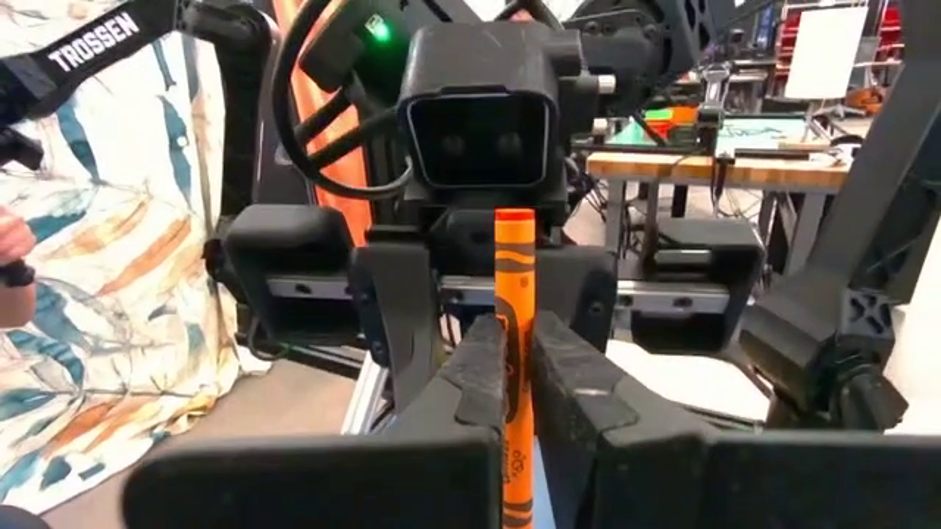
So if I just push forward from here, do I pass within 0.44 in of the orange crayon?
nope
